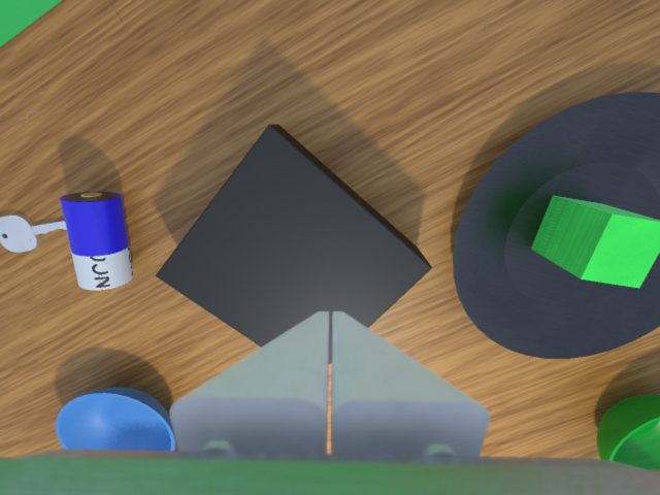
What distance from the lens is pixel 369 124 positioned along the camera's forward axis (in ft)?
0.70

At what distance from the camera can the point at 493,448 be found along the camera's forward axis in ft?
1.05

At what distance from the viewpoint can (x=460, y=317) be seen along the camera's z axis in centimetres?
26.7

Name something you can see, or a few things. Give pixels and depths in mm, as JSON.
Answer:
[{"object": "bowl", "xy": [116, 422], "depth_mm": 300}, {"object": "plate", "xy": [514, 210], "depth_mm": 229}, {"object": "battery", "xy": [98, 238], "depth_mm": 209}, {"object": "box", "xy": [291, 246], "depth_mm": 201}, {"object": "block", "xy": [598, 241], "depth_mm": 186}, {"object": "key", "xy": [24, 232], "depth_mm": 235}]

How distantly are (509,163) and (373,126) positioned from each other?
0.09 m

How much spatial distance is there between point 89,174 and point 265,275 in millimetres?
144

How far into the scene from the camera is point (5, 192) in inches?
9.00

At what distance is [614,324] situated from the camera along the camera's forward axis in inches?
10.10

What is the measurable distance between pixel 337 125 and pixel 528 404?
30.0 cm

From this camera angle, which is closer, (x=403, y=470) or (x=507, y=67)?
(x=403, y=470)

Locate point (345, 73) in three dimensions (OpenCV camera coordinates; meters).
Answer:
(0.010, -0.109, 0.204)

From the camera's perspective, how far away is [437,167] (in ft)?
0.73

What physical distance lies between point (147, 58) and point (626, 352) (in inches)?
16.89

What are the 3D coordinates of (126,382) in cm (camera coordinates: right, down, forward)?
(-18.1, 11.9, 28.8)

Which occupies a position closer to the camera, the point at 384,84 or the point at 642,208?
the point at 384,84

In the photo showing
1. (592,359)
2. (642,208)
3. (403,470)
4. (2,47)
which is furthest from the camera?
(592,359)

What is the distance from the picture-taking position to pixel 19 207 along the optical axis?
9.15 inches

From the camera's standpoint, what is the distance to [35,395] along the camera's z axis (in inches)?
11.54
